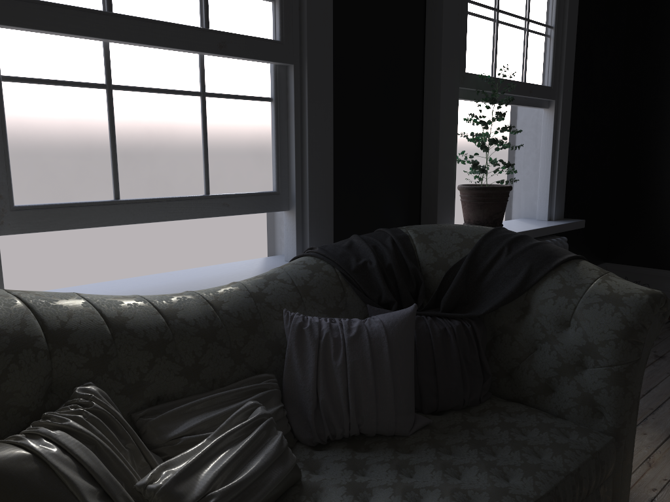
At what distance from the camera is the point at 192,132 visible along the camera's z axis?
8.50 feet

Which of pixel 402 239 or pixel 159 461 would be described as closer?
pixel 159 461

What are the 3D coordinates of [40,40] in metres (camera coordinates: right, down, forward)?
(-1.08, -0.81, 2.12)

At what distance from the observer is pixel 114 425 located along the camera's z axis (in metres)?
1.57

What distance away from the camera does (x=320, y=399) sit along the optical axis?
80.4 inches

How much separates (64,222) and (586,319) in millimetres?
2064

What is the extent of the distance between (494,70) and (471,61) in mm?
290

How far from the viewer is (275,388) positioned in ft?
6.77

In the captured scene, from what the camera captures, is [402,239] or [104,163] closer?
[104,163]

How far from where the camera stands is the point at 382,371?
210 cm

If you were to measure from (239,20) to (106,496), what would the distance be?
207 cm

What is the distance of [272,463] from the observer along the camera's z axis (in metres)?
1.67

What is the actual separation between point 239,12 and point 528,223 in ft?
10.0

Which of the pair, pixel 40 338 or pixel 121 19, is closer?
pixel 40 338

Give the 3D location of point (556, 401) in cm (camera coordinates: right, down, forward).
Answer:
(90, 57, 237)

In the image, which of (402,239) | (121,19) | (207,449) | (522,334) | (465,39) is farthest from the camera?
(465,39)

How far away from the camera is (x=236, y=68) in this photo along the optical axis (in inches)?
107

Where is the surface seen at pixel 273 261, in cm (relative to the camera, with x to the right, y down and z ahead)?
(-33, 0, 306)

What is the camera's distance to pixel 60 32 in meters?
2.09

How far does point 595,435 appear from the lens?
7.12 feet

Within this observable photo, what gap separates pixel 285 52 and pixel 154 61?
0.65 metres

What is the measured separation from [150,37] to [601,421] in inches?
91.9

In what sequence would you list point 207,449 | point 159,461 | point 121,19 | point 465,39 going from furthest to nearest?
point 465,39
point 121,19
point 159,461
point 207,449
